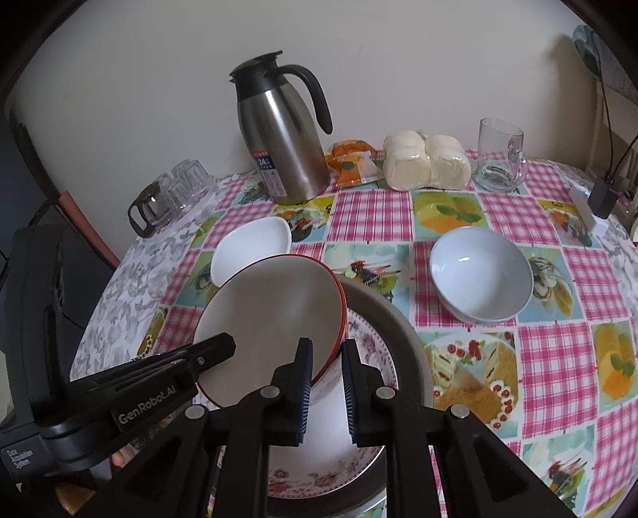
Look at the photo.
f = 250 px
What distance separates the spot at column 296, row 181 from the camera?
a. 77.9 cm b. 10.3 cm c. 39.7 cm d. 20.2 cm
c
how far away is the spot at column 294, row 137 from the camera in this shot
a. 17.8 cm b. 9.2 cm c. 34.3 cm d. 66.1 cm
c
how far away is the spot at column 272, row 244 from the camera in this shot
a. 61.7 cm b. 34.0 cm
b
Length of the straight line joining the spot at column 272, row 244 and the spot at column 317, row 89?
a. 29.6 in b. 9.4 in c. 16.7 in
b
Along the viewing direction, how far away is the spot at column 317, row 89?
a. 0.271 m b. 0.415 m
a
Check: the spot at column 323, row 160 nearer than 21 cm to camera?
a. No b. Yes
a
